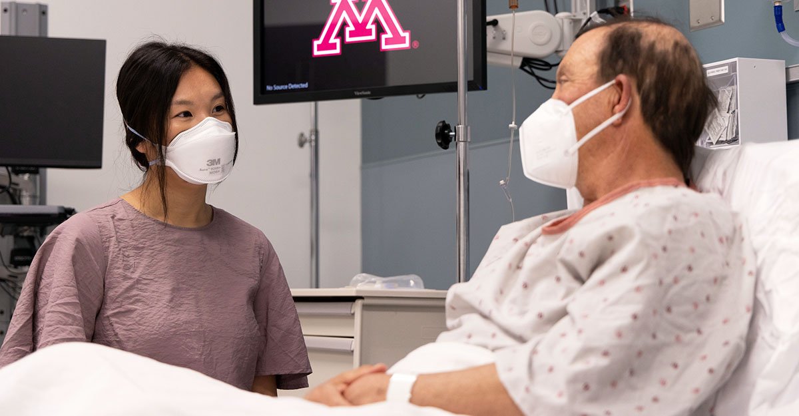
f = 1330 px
[request] What's the camera depth reading for the white n95 respirator mask located at (556, 140)? Use feet. Return JSON.
[reply] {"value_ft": 6.6}
